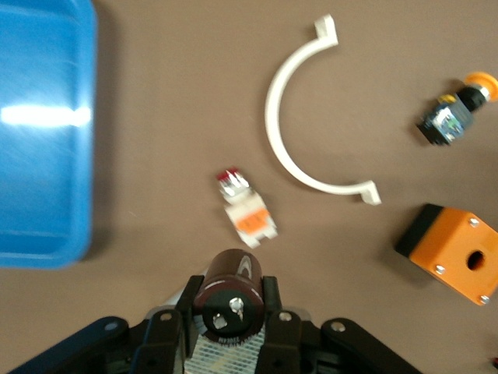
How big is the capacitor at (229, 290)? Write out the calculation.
Actual size ≈ 4.8 cm
Endpoints: (229, 249), (229, 344)
Apparent size = 344 - 249 = 95 px
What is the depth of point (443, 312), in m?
0.381
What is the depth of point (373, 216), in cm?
35.1
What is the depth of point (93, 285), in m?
0.323
